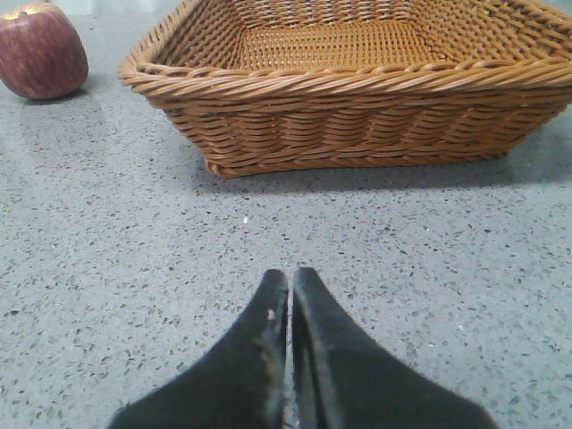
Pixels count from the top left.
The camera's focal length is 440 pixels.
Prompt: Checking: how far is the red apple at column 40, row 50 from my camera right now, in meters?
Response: 0.324 m

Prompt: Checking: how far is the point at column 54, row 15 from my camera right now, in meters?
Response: 0.334 m

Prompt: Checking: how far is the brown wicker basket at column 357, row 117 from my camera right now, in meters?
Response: 0.212 m

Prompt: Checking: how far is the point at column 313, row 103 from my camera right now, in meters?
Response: 0.199 m

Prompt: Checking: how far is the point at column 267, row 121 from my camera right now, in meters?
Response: 0.215 m

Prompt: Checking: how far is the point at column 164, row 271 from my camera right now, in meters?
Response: 0.192 m

